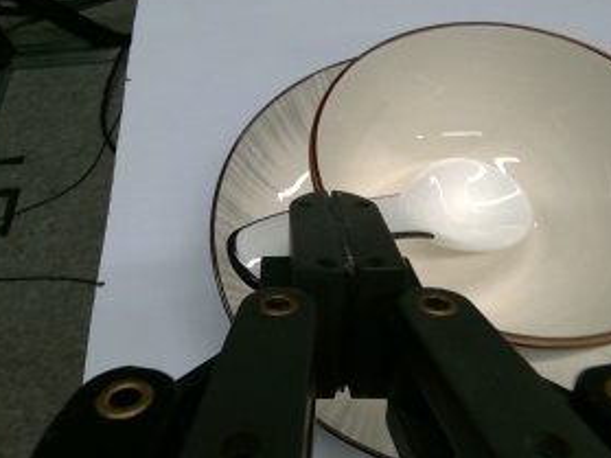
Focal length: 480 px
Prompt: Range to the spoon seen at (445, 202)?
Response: I'd estimate 18 cm.

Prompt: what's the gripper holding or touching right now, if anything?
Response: looks like the white spoon's handle

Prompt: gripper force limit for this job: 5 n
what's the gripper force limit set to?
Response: 5 n

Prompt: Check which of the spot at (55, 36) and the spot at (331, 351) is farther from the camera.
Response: The spot at (55, 36).

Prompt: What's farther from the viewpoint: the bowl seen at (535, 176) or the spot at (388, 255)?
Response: The bowl seen at (535, 176) is more distant.

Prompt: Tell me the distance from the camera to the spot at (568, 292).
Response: 17 cm from the camera.

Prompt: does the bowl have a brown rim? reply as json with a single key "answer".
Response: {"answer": "yes"}

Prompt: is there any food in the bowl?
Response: no, no food

